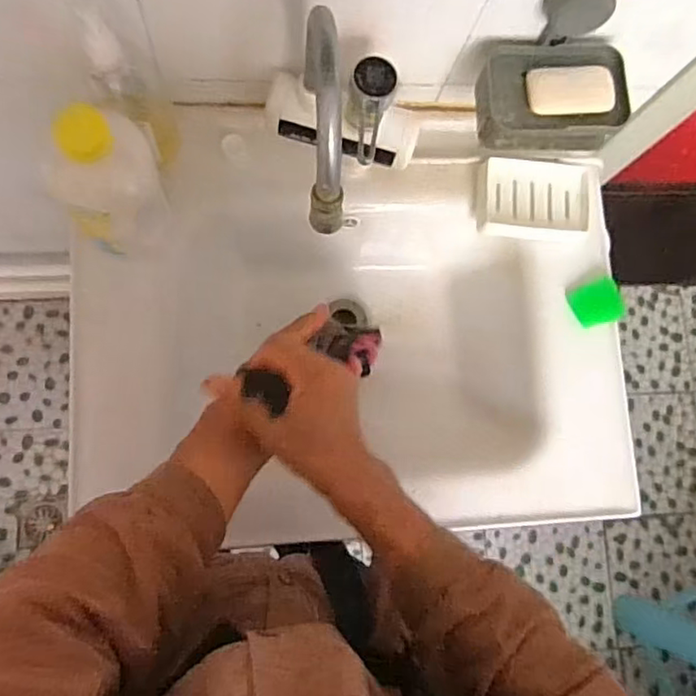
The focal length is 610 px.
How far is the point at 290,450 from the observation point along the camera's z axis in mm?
426

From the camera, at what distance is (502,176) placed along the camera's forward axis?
0.70 m

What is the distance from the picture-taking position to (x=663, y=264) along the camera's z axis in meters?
1.70

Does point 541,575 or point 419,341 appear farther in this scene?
point 541,575

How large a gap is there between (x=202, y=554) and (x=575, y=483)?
1.377 feet

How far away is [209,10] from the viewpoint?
1.755 feet

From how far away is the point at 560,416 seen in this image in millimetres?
671

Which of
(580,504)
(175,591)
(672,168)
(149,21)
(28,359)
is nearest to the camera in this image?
(175,591)

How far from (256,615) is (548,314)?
1.490 ft

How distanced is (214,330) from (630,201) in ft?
4.54

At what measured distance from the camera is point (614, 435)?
0.68m

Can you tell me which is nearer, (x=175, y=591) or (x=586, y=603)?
(x=175, y=591)

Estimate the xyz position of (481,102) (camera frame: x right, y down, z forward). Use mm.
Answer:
(132, -242, 600)

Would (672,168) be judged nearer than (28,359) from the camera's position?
No

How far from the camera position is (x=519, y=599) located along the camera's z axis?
408mm

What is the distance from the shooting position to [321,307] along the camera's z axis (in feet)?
1.83

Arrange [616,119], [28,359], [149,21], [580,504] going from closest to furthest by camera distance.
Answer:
[149,21]
[616,119]
[580,504]
[28,359]

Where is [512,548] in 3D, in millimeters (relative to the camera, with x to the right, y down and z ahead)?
(392, 477, 1449)

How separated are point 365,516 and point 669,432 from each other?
4.472 feet

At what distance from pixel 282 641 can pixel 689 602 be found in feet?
4.85

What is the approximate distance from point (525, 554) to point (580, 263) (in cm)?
97.0

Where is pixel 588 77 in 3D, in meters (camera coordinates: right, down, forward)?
(0.231, -0.260, 0.586)

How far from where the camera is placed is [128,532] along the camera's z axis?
38.5 centimetres
